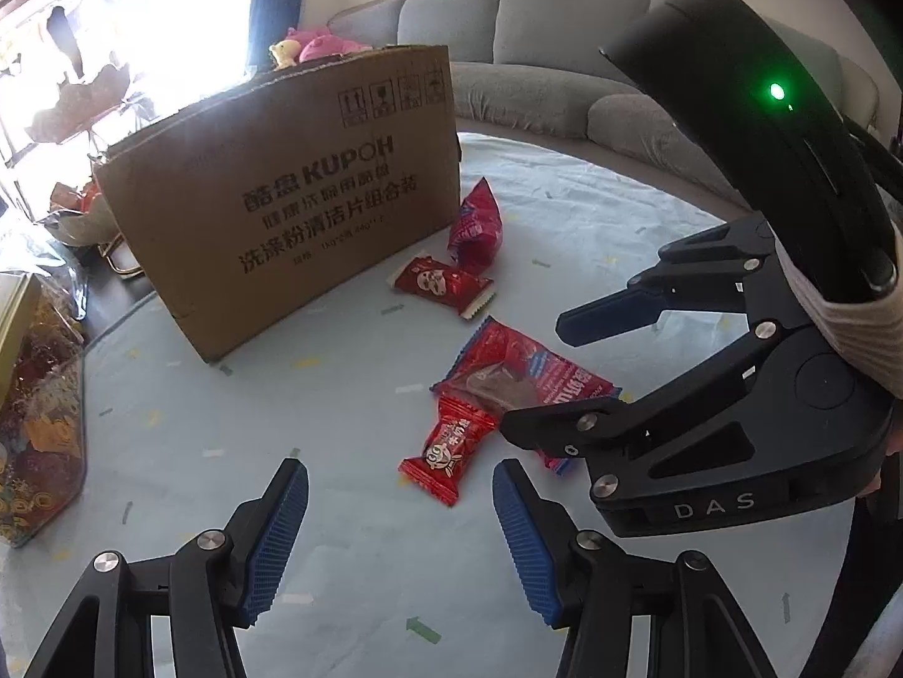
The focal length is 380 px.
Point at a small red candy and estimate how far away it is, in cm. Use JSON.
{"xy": [461, 426], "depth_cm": 16.1}
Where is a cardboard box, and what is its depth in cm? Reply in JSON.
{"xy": [278, 187], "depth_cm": 19.2}
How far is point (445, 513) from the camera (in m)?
0.152
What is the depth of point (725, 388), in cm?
7.2
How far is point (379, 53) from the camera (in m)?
0.169
